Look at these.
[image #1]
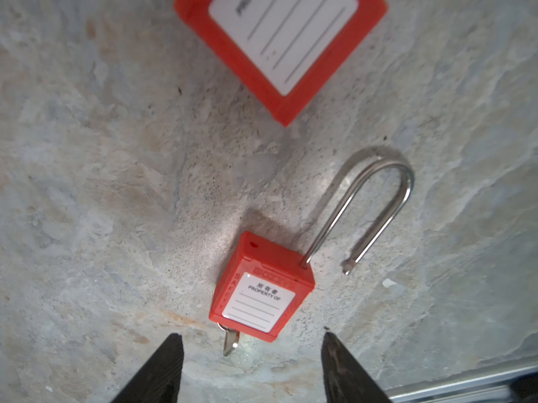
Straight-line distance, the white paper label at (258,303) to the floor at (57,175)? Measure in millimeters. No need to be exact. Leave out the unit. 115
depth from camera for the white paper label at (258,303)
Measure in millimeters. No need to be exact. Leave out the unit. 109
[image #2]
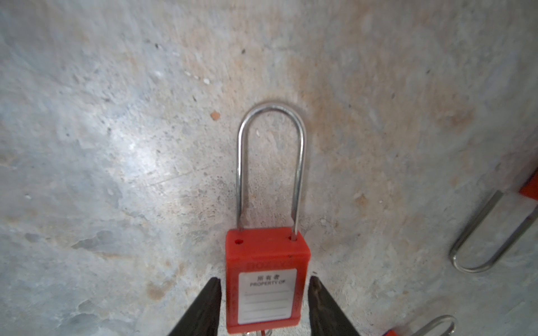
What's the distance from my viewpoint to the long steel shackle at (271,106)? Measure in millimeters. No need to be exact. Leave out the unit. 80
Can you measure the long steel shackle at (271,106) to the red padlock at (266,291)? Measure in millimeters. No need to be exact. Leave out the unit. 78
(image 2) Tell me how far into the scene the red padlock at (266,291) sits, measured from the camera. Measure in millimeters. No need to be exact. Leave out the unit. 89
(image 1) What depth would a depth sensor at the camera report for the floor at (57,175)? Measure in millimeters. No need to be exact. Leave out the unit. 101
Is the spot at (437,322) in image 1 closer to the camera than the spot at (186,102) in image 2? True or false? false
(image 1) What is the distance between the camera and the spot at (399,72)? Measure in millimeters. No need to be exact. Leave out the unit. 91
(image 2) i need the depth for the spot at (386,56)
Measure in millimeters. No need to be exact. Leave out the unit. 81
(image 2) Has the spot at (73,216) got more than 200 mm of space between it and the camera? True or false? false
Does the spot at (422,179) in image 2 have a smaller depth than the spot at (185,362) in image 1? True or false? true
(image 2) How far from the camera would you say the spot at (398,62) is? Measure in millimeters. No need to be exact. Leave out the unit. 83
